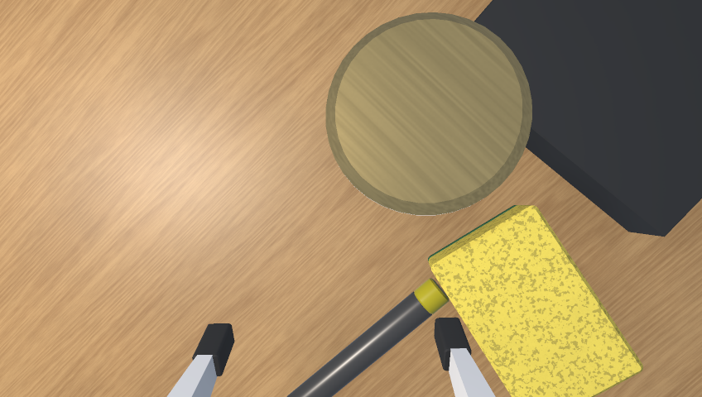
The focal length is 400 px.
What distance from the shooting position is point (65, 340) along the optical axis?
0.278 m

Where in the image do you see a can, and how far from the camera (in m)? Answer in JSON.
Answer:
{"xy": [429, 113], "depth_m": 0.126}

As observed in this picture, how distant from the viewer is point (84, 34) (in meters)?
0.278

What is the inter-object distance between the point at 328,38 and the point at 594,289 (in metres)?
0.221

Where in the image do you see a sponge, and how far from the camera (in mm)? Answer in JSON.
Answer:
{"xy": [533, 308], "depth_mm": 204}

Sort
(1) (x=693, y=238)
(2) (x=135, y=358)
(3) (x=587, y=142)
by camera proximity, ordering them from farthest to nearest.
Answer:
(2) (x=135, y=358) → (1) (x=693, y=238) → (3) (x=587, y=142)

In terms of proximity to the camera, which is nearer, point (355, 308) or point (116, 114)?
point (355, 308)

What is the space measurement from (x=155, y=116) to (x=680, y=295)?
33.9cm

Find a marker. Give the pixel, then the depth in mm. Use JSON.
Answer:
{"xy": [374, 341], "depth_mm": 232}

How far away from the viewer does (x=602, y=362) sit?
0.199 metres

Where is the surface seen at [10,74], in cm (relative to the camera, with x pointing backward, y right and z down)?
(-28.5, -24.3, -8.9)

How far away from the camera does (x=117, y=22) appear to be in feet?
0.900

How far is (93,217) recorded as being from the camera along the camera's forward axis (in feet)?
0.905

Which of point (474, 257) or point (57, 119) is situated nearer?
point (474, 257)

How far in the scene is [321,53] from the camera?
255mm

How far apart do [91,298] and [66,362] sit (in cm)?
4.9

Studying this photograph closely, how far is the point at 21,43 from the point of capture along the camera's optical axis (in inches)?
11.19

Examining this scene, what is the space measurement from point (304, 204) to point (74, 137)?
17.0 centimetres

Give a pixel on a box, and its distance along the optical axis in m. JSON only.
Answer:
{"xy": [614, 99], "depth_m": 0.200}

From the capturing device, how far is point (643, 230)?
211mm

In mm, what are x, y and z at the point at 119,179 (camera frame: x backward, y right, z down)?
(-273, -158, -13)
